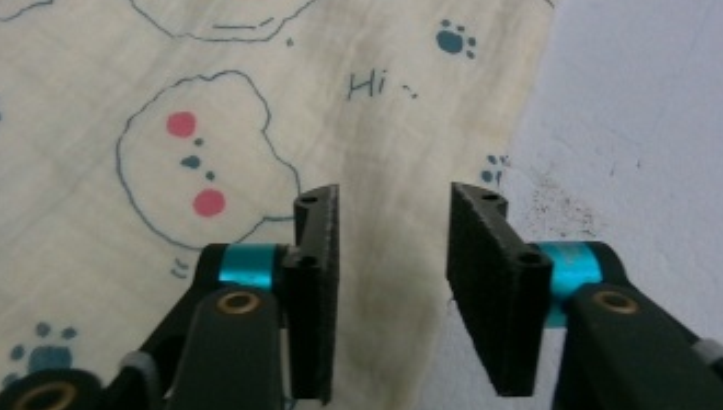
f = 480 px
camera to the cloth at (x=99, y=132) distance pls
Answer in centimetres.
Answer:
The depth is 13.7cm.
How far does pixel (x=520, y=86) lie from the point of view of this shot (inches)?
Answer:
I'd say 6.5in.
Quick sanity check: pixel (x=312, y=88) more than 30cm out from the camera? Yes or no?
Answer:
no
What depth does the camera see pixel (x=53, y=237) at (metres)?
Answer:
It's about 0.121m away.
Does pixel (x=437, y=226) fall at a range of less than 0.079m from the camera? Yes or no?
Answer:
no
